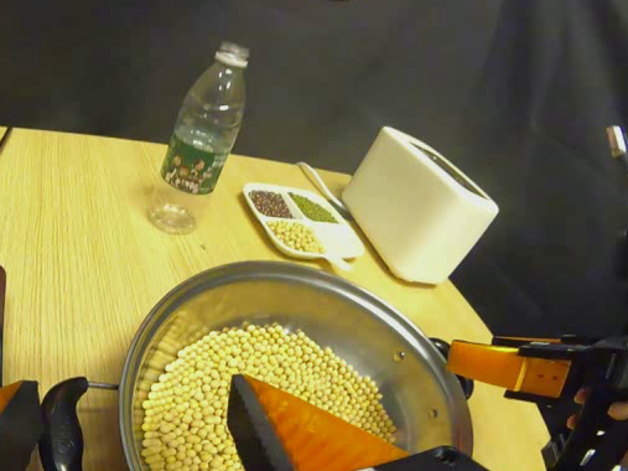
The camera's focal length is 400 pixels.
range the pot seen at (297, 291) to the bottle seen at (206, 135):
19.1 centimetres
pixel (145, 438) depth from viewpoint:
19.2 centimetres
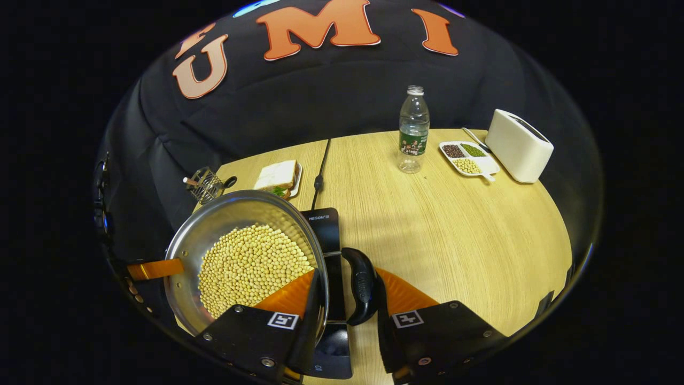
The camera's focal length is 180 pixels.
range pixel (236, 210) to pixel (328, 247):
14.8 centimetres
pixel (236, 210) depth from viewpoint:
21.6 centimetres
